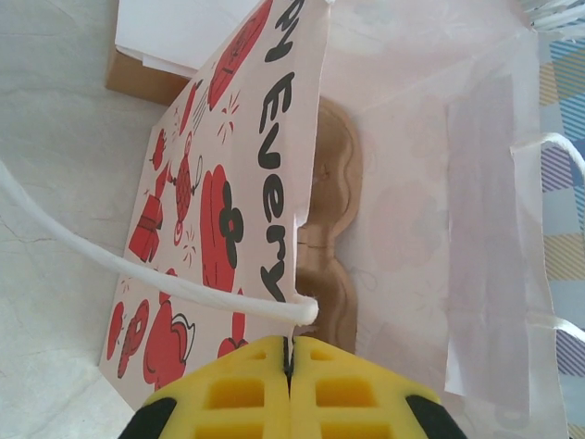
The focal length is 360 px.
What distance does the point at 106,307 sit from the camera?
0.28m

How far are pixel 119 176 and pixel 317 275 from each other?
0.624 ft

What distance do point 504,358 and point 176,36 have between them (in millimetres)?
306

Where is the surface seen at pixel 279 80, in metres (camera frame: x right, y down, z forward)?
(-0.004, -0.045, 0.117)

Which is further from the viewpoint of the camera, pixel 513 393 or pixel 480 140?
pixel 480 140

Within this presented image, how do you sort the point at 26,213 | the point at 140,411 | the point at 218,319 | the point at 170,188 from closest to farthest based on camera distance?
the point at 140,411, the point at 218,319, the point at 170,188, the point at 26,213

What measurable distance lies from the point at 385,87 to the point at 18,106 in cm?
27.2

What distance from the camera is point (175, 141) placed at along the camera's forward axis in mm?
233

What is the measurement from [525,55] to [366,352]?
18.5 cm

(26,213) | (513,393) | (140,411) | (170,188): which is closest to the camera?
(140,411)

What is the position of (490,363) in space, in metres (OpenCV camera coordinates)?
(0.091, 0.066, 0.166)

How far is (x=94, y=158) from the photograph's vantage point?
0.30 meters

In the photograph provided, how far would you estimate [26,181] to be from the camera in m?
0.27

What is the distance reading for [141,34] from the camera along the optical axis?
0.27 meters

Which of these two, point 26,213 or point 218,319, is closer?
point 218,319

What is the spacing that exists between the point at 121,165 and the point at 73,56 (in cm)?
9.8

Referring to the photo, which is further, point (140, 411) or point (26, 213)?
point (26, 213)

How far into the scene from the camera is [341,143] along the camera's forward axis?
0.26 m

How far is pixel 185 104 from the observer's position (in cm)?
22.8

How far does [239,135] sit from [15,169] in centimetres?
22.5

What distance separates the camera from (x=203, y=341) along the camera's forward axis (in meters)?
0.14

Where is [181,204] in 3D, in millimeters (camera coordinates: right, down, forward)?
(-59, -8, 192)

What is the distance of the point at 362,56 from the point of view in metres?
0.22
